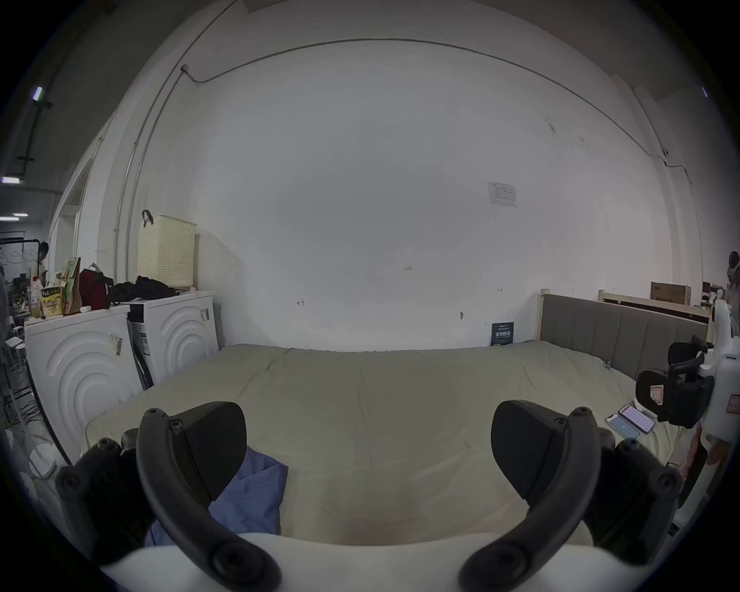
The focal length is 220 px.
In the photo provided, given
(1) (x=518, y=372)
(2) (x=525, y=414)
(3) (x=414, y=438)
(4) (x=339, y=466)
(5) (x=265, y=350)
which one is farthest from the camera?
(5) (x=265, y=350)

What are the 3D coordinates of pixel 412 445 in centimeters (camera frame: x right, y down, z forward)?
(10.6, 37.5, 46.3)

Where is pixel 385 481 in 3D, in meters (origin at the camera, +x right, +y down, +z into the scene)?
(0.032, 0.389, 0.354)

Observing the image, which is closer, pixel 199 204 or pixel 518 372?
pixel 518 372

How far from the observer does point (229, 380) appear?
0.741m

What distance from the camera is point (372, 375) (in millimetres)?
879

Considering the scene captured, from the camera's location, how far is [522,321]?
1254 mm

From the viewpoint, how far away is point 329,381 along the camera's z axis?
2.695 feet

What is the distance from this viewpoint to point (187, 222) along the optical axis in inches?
43.64

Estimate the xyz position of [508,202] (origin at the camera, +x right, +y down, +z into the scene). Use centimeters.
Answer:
(93.1, -63.0, 119.4)

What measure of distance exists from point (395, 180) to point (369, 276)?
0.621m

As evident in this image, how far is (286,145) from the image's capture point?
3.964 ft

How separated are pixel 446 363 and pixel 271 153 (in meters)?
1.703

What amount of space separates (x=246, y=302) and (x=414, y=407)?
122.0 cm

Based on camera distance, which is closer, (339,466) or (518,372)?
(339,466)

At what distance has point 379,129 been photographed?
3.877 feet

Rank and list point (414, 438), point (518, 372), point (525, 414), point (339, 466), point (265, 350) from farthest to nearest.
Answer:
point (265, 350) > point (518, 372) > point (414, 438) > point (339, 466) > point (525, 414)

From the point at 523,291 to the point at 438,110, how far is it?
1.423 m

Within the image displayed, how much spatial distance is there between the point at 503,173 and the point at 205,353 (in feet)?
7.483

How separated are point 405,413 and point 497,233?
1207 millimetres

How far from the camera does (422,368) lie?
94.2 cm

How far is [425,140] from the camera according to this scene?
1.180 metres
